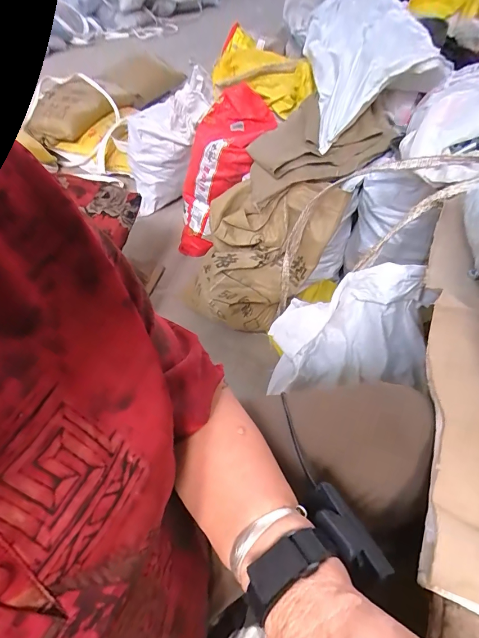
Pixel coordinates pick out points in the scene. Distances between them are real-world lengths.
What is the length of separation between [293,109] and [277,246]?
0.423 m

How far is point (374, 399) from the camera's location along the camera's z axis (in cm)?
35.9

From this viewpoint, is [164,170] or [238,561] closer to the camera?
[238,561]

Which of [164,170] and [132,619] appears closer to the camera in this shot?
[132,619]

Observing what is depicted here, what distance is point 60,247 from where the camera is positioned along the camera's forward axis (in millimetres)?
194

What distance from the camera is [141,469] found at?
0.686 feet

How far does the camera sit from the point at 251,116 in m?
0.982

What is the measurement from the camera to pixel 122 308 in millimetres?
219

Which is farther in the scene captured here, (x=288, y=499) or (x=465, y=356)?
(x=465, y=356)

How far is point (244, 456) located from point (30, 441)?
0.161m

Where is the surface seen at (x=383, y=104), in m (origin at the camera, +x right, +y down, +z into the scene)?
(0.334, -0.496, 0.813)

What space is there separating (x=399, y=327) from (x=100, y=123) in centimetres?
177.8

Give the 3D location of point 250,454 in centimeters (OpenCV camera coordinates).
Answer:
(0.9, 11.0, 28.5)

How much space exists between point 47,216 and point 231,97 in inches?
38.92

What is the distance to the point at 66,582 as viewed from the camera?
0.573ft

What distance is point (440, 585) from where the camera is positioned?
0.242 m

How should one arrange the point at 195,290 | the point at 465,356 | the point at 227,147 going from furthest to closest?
the point at 195,290 → the point at 227,147 → the point at 465,356

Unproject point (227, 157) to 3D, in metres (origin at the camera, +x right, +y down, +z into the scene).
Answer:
(-0.032, -0.429, 0.933)

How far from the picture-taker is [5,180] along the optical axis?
18.3 cm

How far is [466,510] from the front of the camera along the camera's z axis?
0.270 m

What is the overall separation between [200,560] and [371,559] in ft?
0.472

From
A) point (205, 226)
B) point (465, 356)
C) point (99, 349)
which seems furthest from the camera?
point (205, 226)

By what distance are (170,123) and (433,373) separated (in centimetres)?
122.6
